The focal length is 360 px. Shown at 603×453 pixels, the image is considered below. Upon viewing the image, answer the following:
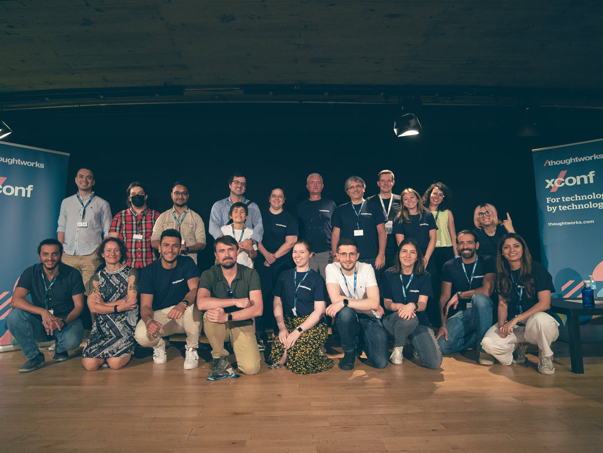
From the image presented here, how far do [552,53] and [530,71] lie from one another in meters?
0.39

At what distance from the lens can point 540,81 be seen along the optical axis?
14.2 ft

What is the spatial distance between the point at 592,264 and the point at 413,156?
2550 mm

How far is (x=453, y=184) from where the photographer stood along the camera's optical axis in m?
4.94

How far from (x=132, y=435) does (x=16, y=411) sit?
3.01ft

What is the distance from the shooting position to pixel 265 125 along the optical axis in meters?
4.88

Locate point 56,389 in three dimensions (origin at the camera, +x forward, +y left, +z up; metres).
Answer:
(2.58, 1.77, -1.17)

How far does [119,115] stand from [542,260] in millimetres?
5956

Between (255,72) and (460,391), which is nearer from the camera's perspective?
(460,391)

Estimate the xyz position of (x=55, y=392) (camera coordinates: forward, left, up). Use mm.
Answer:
(2518, 1732, -1168)

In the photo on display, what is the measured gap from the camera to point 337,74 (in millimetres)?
4100

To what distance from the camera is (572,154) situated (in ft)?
15.0

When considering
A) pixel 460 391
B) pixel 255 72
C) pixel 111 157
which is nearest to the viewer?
pixel 460 391

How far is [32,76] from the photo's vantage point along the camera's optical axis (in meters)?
4.06

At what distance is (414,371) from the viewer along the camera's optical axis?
2.92 m

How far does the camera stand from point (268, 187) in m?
4.85

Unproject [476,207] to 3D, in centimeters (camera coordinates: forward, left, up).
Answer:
(441, -217, 24)

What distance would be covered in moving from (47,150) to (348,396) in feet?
14.0

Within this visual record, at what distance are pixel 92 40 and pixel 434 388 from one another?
4.22 m

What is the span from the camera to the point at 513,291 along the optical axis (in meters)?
3.11

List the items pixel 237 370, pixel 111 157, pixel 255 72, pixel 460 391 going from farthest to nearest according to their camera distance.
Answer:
pixel 111 157 > pixel 255 72 > pixel 237 370 > pixel 460 391

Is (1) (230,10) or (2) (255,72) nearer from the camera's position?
(1) (230,10)

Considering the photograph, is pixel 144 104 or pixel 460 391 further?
pixel 144 104
